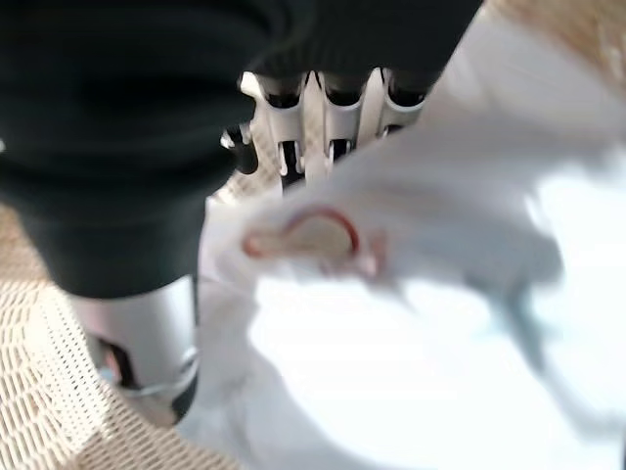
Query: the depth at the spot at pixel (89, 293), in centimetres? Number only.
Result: 6.4
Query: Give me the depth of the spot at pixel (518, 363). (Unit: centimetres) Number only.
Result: 13.6
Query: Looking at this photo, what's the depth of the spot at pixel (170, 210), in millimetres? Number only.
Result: 61
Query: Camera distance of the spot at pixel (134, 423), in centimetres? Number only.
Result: 22.7
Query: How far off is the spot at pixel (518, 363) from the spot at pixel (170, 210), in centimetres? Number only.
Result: 15.5
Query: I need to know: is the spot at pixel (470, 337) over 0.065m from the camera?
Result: Yes
